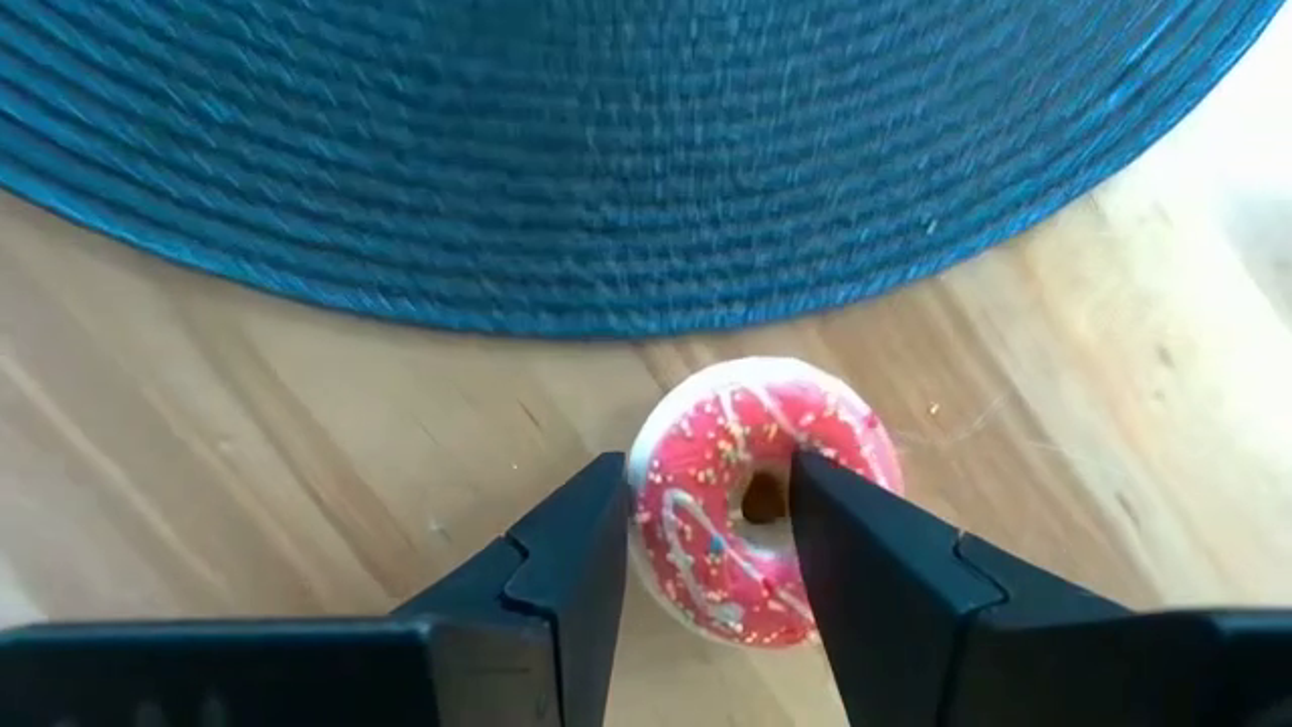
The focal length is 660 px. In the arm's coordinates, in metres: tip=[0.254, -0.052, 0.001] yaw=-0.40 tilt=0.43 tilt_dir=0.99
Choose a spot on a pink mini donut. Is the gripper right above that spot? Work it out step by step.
Pink mini donut: pixel (756, 406)
Spot straight below the gripper: (720, 478)
Offset right in the image ≈ 0.004 m
Offset up in the image ≈ 0.011 m
Image right, in the arm's axes = (cos(yaw), sin(yaw)) = (cos(-0.40), sin(-0.40)) = (0.921, -0.389)
Image up, in the arm's axes = (-sin(yaw), cos(yaw)) = (0.389, 0.921)
Move = offset right × image right + offset up × image up = 0.004 × (0.921, -0.389) + 0.011 × (0.389, 0.921) = (0.008, 0.009) m
Target = tip + move = (0.254, -0.052) + (0.008, 0.009) = (0.262, -0.043) m
Distance to move = √(0.008² + 0.009²) = 0.012 m
Lined up (within 0.02 m)? 0.012 < 0.02, so yes
